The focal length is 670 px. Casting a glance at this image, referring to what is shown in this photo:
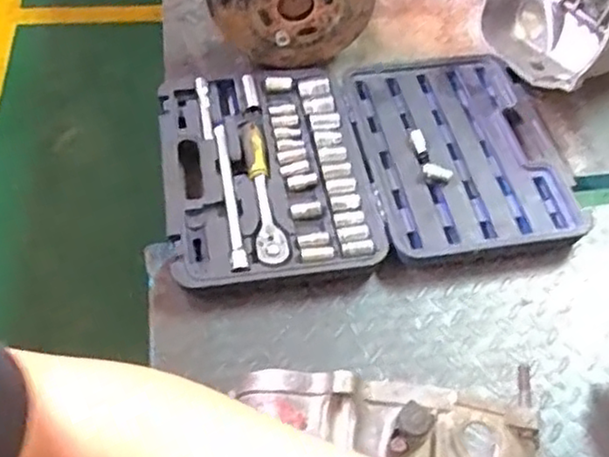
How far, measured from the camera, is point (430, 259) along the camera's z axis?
0.853 m

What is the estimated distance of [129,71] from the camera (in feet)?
6.930

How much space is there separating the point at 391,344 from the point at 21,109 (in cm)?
167.3

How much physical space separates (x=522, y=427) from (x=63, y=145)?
158.3cm

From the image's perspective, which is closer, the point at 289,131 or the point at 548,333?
the point at 548,333

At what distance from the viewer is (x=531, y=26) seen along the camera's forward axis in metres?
1.203

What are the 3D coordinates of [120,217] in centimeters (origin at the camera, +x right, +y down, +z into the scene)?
(-43.1, -2.7, 157.2)

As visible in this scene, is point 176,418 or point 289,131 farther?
point 289,131

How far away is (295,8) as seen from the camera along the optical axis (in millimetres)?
997

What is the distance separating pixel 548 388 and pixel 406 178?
1.095 feet

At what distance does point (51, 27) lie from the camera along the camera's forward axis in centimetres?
208.1

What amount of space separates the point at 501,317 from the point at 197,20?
69.6 centimetres

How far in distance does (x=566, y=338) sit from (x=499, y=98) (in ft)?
1.323

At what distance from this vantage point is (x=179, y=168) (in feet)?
3.007

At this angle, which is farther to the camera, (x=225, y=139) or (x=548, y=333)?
(x=225, y=139)

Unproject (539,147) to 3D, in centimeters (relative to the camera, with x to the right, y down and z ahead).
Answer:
(35.0, -12.1, 99.8)

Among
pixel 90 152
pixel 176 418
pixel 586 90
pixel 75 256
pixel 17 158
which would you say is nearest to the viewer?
pixel 176 418

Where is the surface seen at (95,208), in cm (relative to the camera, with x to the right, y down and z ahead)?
(-49.9, -4.8, 160.8)

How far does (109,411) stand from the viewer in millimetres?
307

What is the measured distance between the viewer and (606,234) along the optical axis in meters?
0.924

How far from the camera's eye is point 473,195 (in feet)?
3.076

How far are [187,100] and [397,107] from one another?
31.6 cm

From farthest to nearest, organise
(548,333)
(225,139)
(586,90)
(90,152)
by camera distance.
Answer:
(90,152)
(586,90)
(225,139)
(548,333)
